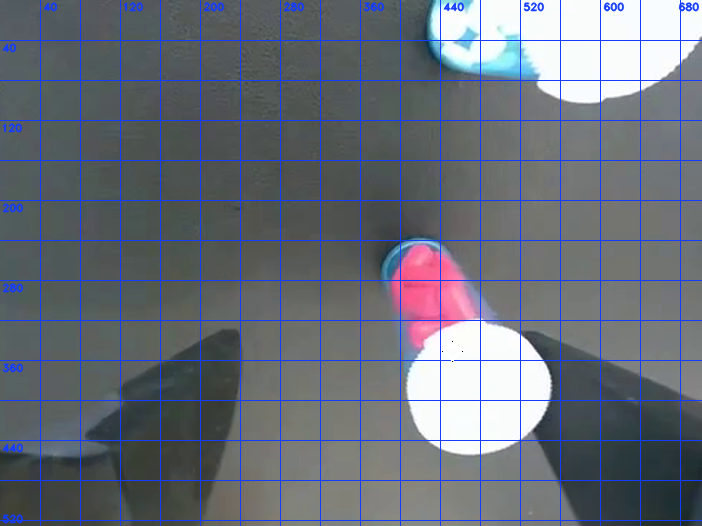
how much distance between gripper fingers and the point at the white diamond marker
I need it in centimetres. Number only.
2.7
